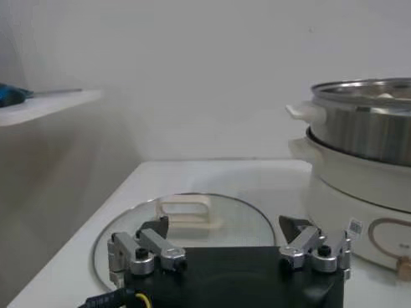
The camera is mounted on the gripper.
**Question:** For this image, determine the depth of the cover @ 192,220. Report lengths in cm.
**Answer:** roughly 42.4 centimetres

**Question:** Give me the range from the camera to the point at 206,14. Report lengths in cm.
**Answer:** roughly 67.3 centimetres

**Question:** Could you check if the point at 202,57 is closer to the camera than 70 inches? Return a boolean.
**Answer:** true

